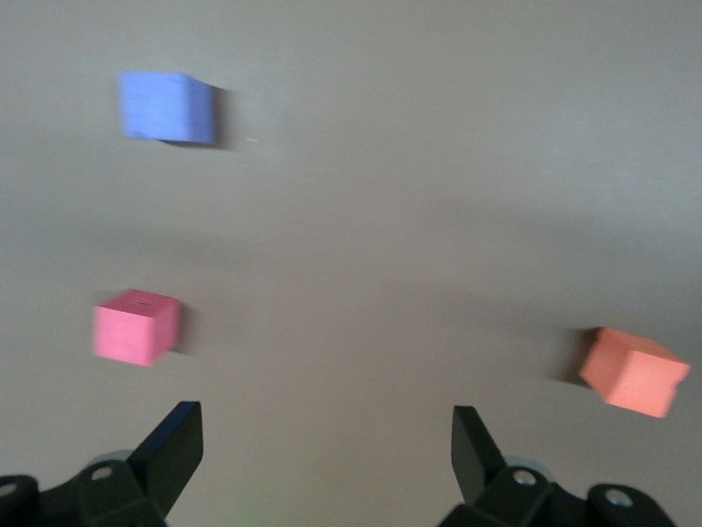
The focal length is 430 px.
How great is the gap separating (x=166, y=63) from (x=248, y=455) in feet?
1.540

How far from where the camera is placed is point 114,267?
1.619 ft

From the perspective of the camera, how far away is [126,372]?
52.9 cm

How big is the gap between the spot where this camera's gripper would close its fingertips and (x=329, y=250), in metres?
0.318

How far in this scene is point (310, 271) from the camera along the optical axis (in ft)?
1.569

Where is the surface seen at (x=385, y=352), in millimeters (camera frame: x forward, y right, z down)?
(497, 36, 99)

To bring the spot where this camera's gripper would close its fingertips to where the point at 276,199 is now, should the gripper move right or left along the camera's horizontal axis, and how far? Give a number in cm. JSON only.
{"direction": "left", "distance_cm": 7.3}

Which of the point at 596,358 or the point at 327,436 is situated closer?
the point at 596,358

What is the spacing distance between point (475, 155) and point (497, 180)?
0.115 ft

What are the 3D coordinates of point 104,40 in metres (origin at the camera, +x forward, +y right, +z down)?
(0.430, -0.255, -0.233)

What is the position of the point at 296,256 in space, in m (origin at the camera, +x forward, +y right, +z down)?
(0.475, -0.064, -0.013)

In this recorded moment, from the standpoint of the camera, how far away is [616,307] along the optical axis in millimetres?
465

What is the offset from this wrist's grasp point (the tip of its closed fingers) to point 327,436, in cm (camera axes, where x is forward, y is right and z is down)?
(36.8, -2.4, 14.9)

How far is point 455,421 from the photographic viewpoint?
146 millimetres

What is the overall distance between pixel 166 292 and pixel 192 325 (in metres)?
0.049

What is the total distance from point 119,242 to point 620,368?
0.560 meters

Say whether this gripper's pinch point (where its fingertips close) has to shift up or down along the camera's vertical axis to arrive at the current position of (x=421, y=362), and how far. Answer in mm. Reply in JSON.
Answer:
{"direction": "down", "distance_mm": 48}

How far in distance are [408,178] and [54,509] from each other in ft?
1.305

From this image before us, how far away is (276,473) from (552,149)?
0.506 metres

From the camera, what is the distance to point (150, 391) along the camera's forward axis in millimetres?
533

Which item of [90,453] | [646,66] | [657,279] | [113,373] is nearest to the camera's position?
[646,66]

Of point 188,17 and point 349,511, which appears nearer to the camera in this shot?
point 188,17

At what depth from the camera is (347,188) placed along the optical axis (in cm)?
45.2

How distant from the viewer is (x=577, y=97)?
41.3cm

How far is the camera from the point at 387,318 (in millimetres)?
486

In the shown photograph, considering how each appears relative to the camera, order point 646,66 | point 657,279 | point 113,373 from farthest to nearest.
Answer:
point 113,373 > point 657,279 > point 646,66

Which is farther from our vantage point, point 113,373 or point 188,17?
point 113,373
